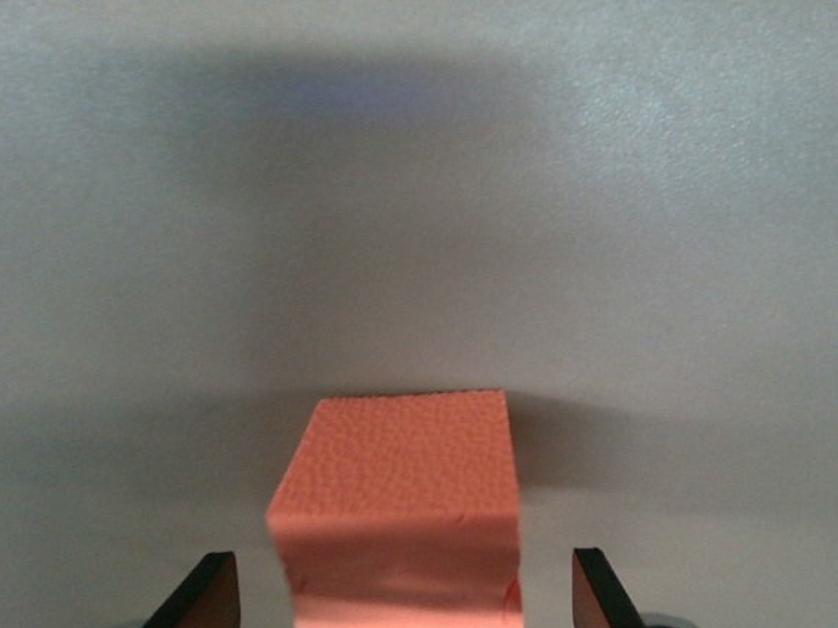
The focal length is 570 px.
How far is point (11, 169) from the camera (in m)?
0.159
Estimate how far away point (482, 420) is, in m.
0.163
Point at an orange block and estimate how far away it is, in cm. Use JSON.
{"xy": [392, 514], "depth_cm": 13.1}
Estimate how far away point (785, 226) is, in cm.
15.5
